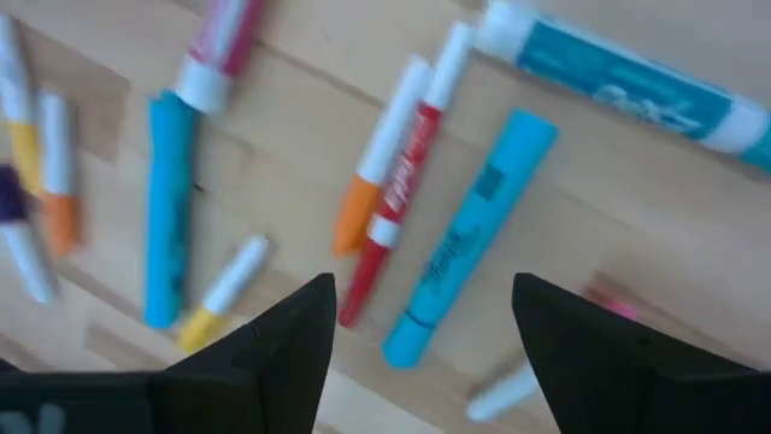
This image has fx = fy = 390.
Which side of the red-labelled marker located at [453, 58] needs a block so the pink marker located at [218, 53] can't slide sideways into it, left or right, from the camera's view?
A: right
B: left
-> B
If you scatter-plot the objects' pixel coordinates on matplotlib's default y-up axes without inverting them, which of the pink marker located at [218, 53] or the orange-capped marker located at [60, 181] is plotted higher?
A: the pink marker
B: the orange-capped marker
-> B
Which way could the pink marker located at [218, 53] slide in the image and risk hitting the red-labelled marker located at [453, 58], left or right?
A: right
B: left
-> A
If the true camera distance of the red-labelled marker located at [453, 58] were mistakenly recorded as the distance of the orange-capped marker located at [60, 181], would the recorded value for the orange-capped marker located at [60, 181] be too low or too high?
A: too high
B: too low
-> B
